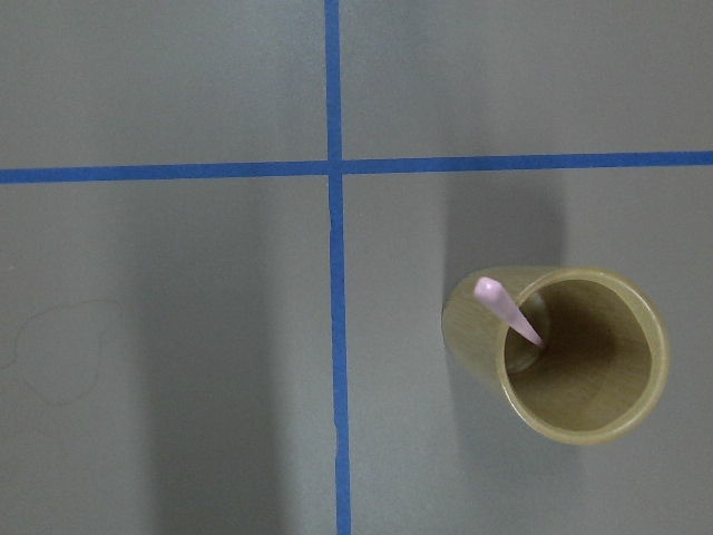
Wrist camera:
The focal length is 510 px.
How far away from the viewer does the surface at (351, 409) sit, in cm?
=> Roughly 36.1 centimeters
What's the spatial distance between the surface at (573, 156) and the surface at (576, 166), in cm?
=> Roughly 0.7 centimeters
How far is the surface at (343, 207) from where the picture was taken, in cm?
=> Roughly 36.1 centimeters
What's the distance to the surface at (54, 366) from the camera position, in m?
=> Roughly 0.360 meters
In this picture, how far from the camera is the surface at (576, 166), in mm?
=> Roughly 361 millimeters
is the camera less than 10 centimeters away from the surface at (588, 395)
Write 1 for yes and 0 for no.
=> 0
